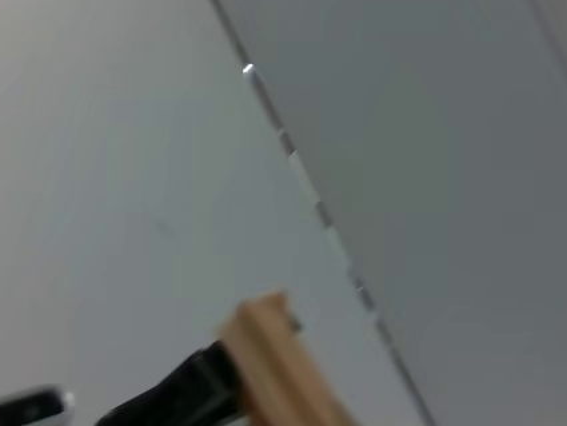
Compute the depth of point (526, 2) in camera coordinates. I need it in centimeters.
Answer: 63.8
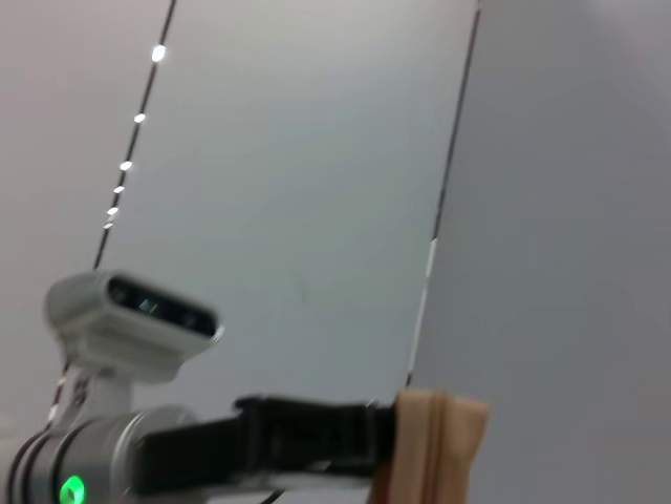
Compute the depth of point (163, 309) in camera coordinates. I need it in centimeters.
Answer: 33.7
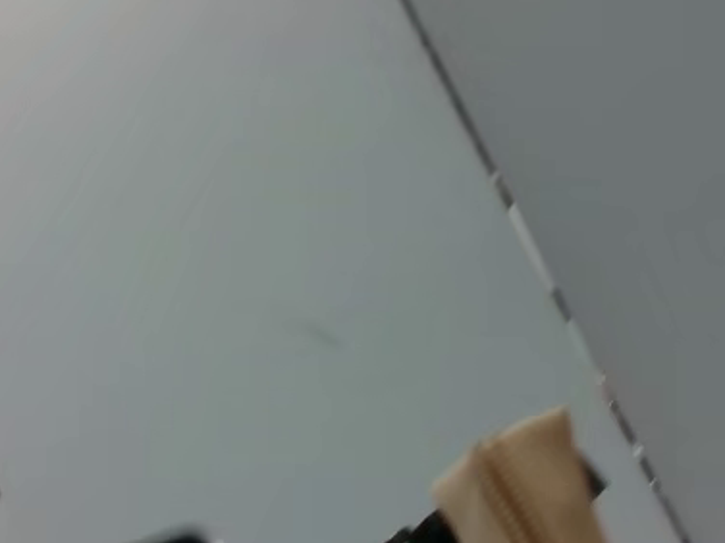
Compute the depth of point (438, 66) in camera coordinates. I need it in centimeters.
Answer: 89.3
